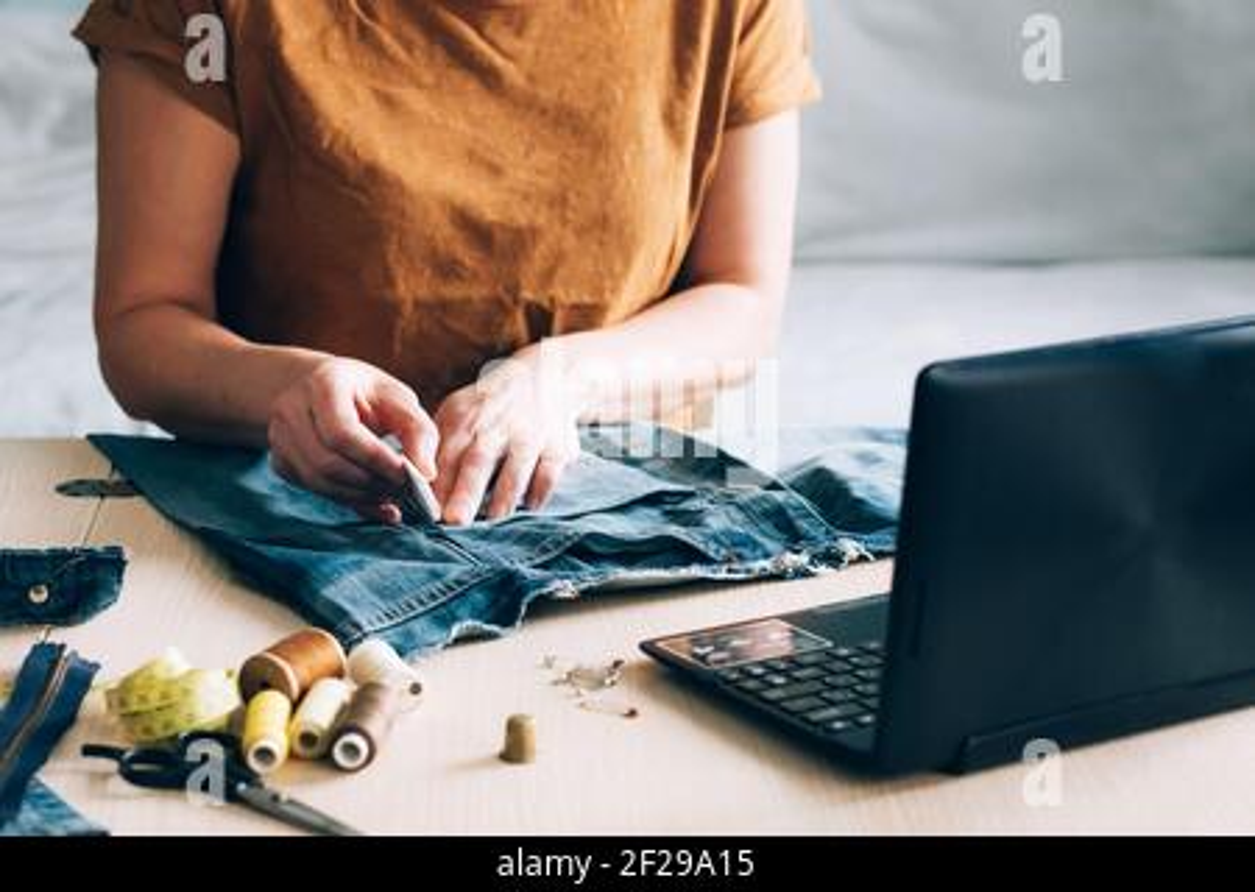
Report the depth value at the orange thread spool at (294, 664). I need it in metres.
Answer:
1.635 metres.
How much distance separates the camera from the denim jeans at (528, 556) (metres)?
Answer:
1.848 metres.
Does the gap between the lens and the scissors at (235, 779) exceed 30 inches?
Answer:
Yes.
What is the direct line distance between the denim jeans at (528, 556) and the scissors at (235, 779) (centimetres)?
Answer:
34.2 centimetres.
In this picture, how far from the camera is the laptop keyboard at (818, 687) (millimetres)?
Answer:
1642 millimetres.
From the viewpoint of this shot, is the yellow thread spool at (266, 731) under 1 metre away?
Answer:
No.
